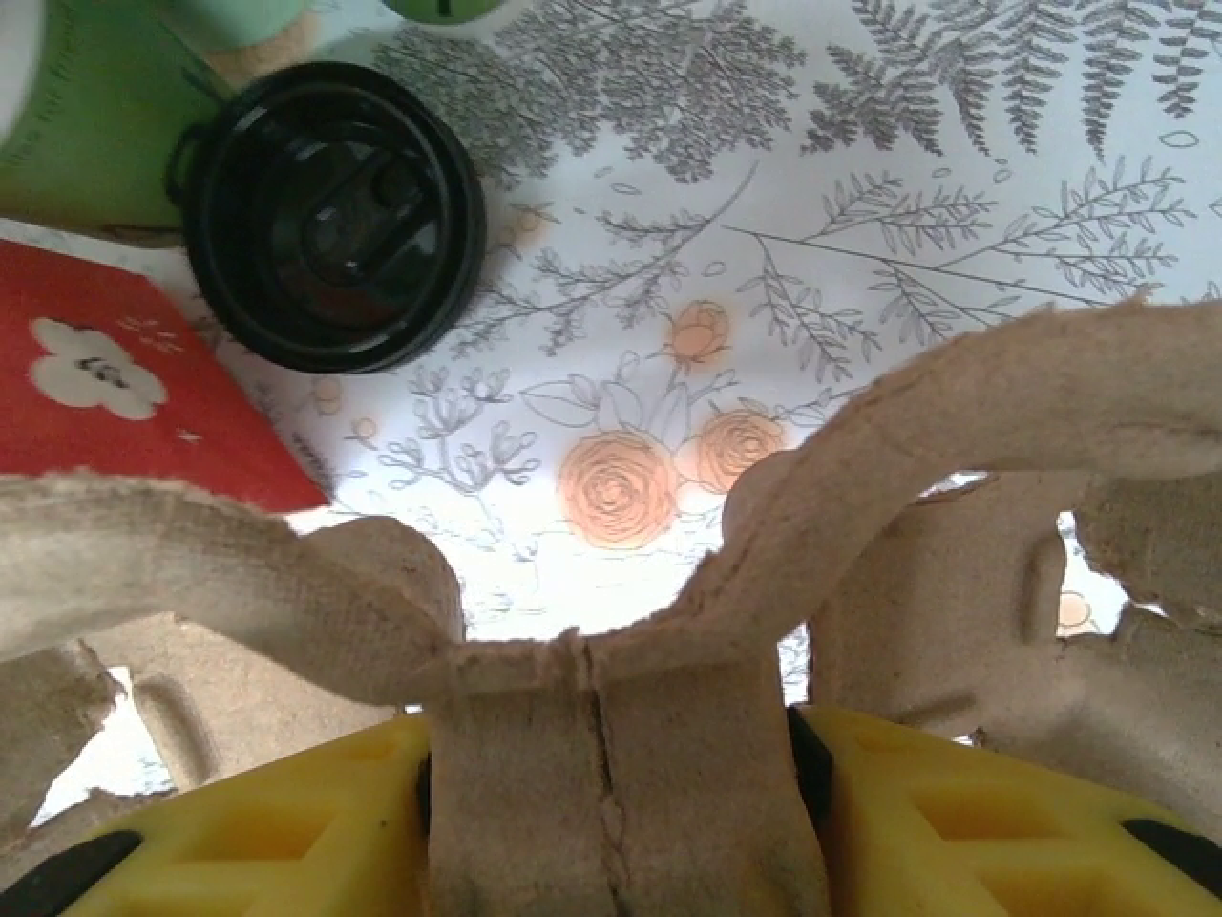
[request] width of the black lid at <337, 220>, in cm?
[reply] 9.2
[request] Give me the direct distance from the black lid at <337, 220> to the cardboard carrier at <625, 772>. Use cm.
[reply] 21.9
